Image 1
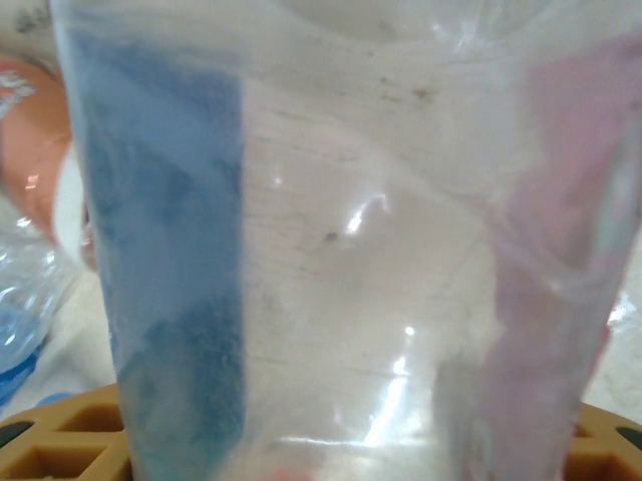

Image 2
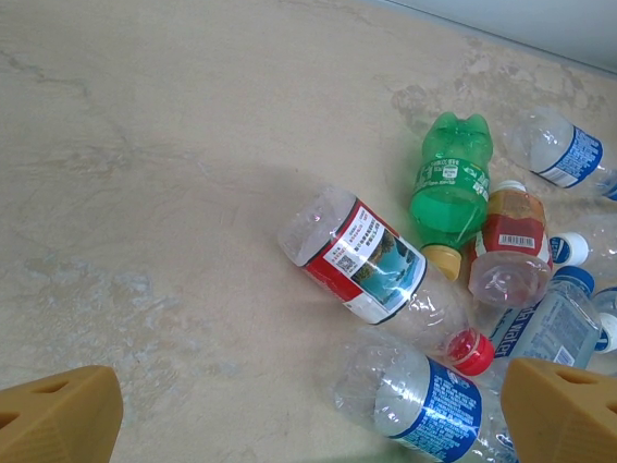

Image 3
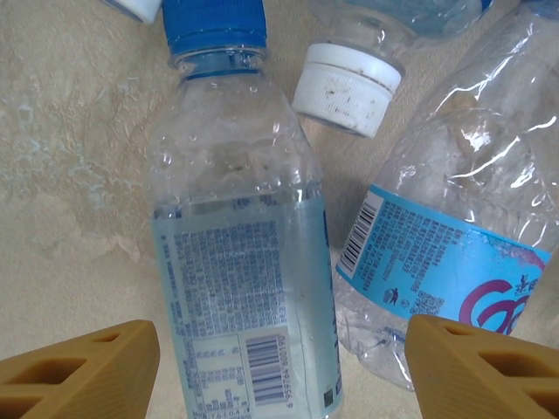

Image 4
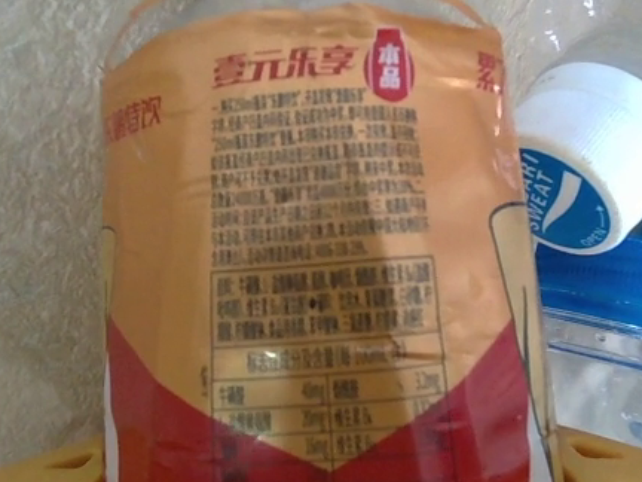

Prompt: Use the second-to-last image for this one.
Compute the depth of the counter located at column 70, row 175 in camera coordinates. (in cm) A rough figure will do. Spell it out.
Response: fourteen centimetres

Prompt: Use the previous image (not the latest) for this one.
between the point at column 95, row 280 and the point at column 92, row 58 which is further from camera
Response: the point at column 95, row 280

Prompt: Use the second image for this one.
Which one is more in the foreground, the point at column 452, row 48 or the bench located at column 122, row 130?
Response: the bench located at column 122, row 130

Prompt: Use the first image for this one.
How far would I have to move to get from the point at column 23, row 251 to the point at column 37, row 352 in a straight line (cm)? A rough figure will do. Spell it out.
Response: five centimetres

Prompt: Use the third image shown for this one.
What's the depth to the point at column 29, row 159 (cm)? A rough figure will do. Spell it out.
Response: fourteen centimetres

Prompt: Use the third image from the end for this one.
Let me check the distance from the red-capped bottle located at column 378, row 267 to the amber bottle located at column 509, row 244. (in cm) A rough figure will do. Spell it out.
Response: twelve centimetres

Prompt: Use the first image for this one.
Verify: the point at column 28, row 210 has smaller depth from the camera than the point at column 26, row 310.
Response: yes

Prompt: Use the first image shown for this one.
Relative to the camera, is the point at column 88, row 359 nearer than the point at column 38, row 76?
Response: no

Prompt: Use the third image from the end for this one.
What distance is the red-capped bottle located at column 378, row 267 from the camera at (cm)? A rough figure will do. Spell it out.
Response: twenty-seven centimetres

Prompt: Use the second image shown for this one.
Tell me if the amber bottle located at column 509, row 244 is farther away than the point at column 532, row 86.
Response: no

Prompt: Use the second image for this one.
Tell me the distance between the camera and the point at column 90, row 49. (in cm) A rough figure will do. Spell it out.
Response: thirty-three centimetres

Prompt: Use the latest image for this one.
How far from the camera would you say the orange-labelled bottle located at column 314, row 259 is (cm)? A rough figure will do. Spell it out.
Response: six centimetres

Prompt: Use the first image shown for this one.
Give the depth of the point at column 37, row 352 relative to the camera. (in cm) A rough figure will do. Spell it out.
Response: twenty-one centimetres

